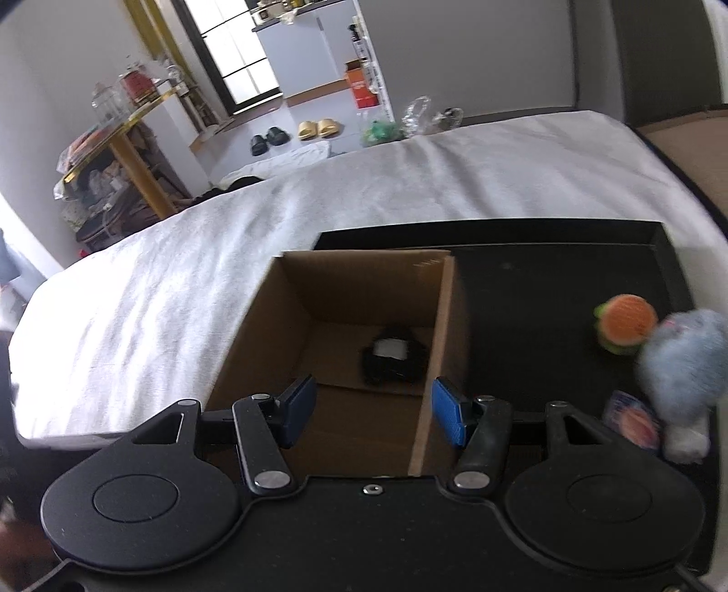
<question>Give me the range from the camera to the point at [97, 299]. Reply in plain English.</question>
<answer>Its depth is about 55 centimetres.</answer>
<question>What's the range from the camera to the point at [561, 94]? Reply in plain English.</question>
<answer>That's 114 centimetres.</answer>
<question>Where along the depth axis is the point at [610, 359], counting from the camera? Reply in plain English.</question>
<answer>Approximately 23 centimetres.</answer>
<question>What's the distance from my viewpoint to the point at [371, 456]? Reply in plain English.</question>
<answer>Looks like 23 centimetres.</answer>
